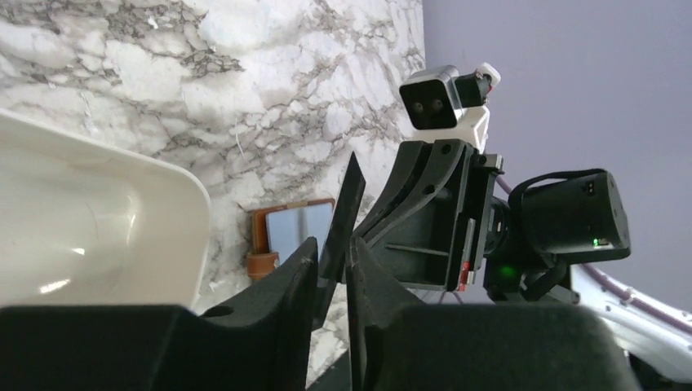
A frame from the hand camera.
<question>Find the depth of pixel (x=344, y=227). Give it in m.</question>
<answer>About 0.188 metres from the camera.</answer>
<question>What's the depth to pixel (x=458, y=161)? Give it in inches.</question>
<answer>Its depth is about 9.2 inches.</answer>
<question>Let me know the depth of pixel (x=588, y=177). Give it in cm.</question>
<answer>25.9 centimetres.</answer>
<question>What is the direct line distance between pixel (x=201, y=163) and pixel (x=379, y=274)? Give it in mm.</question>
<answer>Looks like 257 millimetres.</answer>
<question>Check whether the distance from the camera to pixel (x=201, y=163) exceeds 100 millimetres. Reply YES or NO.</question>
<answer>YES.</answer>
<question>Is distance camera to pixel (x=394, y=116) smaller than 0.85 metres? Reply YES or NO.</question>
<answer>YES.</answer>
